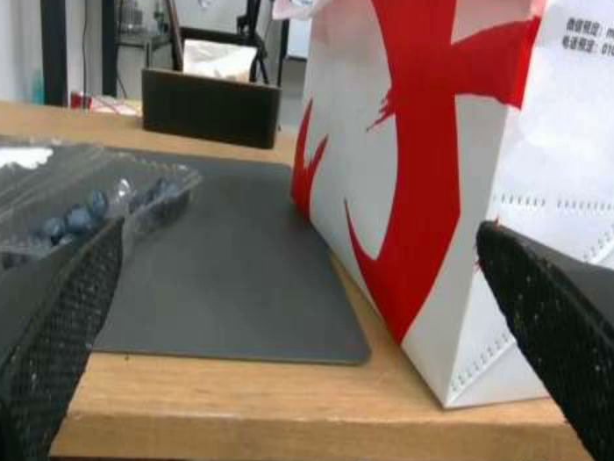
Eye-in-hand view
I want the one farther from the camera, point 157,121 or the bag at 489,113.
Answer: Point 157,121
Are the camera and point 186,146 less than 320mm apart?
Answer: No
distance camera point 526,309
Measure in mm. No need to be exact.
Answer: 104mm
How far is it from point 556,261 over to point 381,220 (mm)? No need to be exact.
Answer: 183mm
